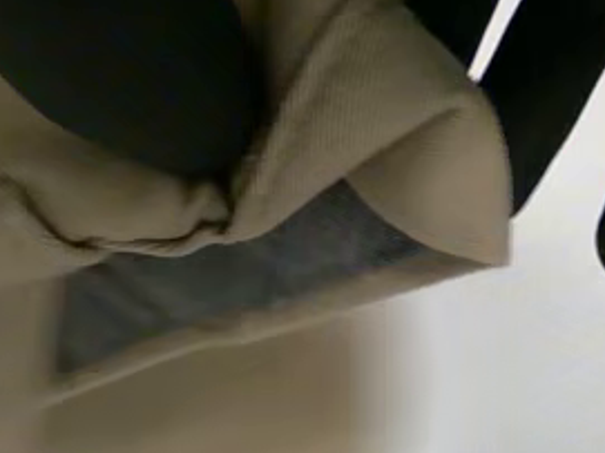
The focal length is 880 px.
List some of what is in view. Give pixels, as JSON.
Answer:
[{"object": "beige waistband", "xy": [320, 110]}]

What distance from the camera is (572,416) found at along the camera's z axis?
15.91 inches

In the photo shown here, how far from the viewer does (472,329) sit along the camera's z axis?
379 mm

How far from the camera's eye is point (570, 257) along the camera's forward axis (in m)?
0.439

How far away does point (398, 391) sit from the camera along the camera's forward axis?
353 mm

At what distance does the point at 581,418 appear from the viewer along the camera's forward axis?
1.335 ft

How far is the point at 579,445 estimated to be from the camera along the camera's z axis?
0.402 meters
